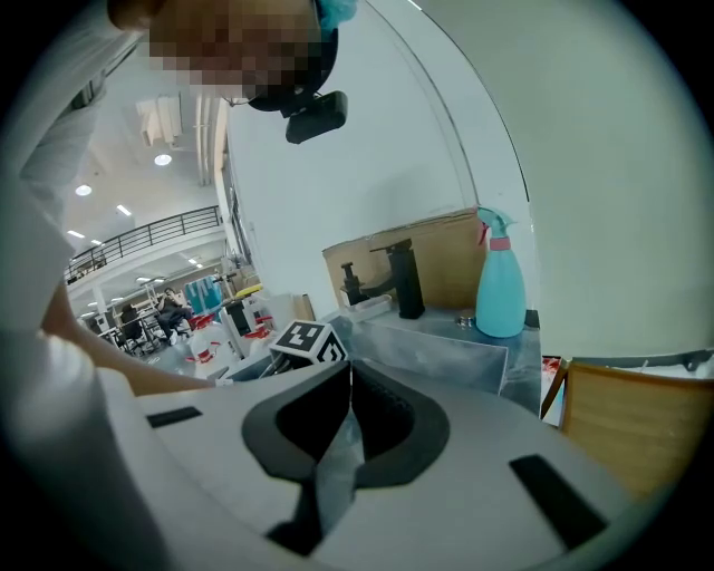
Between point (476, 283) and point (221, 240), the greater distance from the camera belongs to point (221, 240).
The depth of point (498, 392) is 199 millimeters.
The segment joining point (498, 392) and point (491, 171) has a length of 389 millimeters.
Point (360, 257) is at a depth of 547 millimeters.
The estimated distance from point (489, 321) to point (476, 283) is 114 millimeters.
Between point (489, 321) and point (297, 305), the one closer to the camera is point (489, 321).
